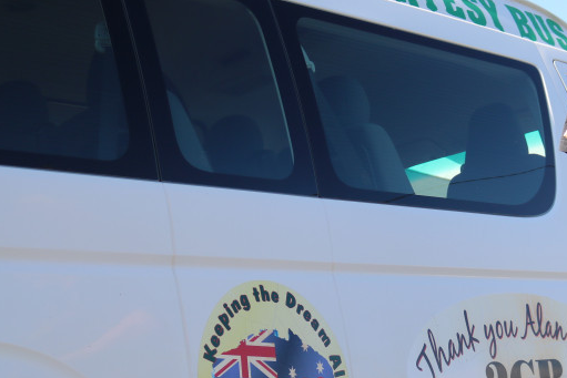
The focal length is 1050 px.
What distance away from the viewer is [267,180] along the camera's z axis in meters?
2.88

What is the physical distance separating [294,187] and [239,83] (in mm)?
337

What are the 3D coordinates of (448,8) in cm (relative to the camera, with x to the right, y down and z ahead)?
(60, -66, 379)

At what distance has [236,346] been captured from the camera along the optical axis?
2.64 m

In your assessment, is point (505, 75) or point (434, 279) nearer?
point (434, 279)

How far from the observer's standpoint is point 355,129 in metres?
3.26

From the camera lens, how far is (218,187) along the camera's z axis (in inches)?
108

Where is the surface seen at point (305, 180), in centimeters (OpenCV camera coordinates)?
(6, -3, 298)

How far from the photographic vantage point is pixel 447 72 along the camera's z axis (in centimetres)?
369

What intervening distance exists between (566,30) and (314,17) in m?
1.73

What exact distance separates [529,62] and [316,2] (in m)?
1.18

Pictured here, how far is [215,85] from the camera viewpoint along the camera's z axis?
2.92 metres

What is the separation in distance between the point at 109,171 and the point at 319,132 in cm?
78

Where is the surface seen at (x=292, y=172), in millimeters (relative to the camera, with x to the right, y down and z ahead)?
(26, -47, 2964)

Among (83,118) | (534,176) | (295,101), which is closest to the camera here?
(83,118)

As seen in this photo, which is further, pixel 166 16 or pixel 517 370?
pixel 517 370

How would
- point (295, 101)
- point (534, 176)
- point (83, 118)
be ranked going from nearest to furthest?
point (83, 118) → point (295, 101) → point (534, 176)

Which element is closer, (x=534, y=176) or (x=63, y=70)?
(x=63, y=70)

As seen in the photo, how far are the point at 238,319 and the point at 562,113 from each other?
1.96 m

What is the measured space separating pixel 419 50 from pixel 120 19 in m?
1.23

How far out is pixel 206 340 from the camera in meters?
2.58

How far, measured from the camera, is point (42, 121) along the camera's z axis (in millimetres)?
2498

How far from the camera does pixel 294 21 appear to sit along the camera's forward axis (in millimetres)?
3172
